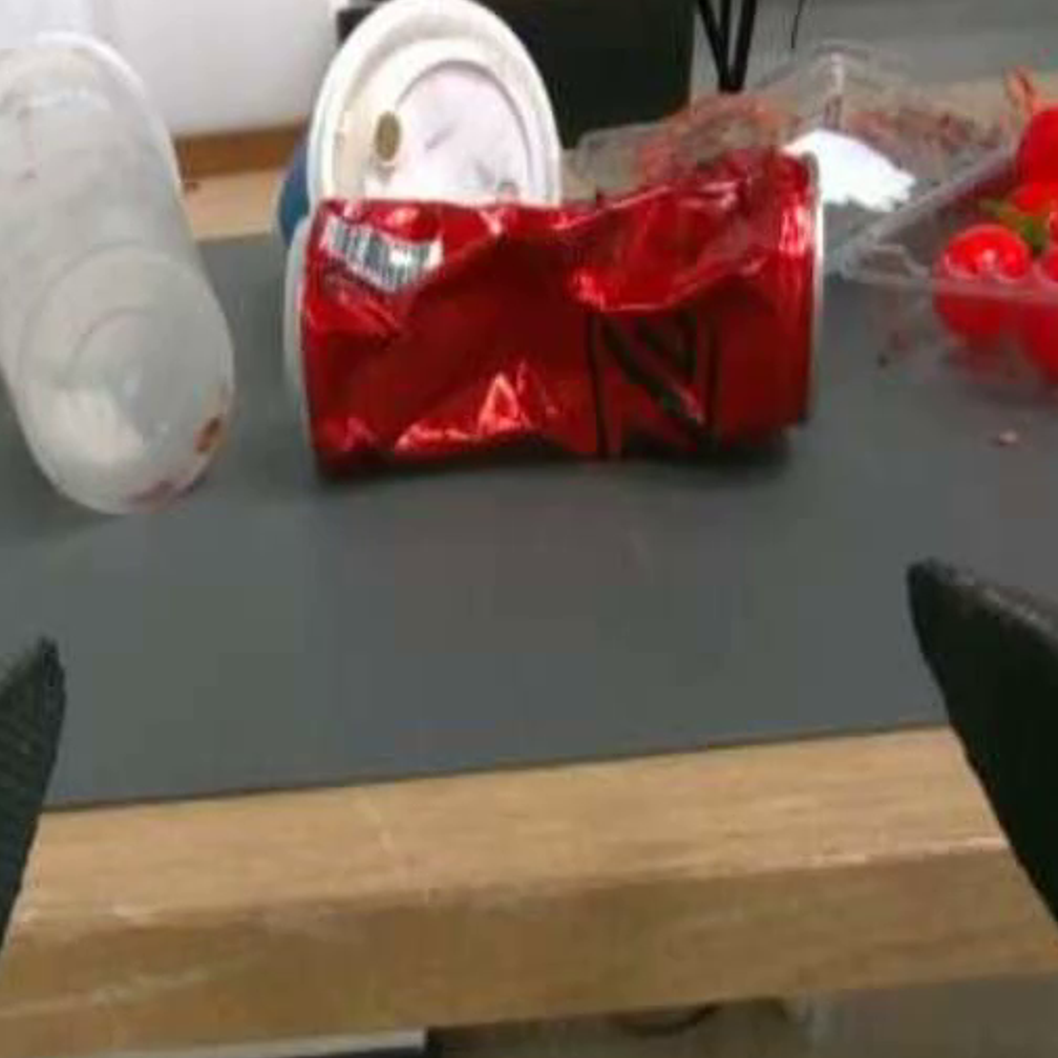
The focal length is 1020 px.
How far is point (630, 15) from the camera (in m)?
0.65
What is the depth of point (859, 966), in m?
0.16
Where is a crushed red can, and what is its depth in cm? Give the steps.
Position in the image: (637, 322)
Edges: (288, 355), (820, 291)
Size in pixels = √((820 - 288)² + (355 - 291)²) = 536 px
Actual size ≈ 13.0 cm
Depth = focal length · actual size / size in pixels = 1020 · 13.0 / 536 = 24.7 cm
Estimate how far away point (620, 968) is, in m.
0.16
